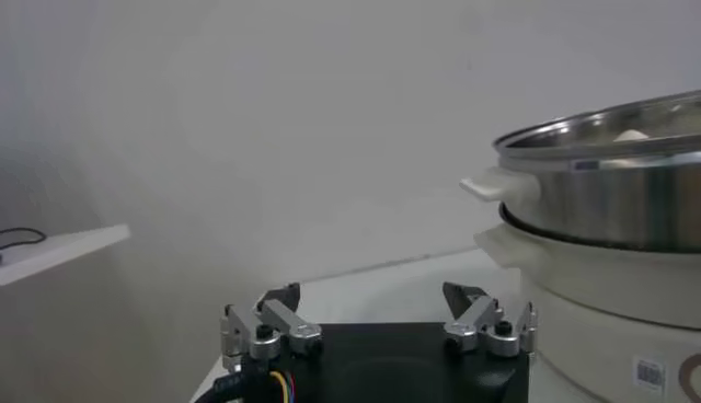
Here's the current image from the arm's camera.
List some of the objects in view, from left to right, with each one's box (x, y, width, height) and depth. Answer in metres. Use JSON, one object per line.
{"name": "white wall shelf", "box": [0, 224, 130, 62], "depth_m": 0.389}
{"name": "white electric steamer pot", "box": [461, 92, 240, 311], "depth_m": 0.247}

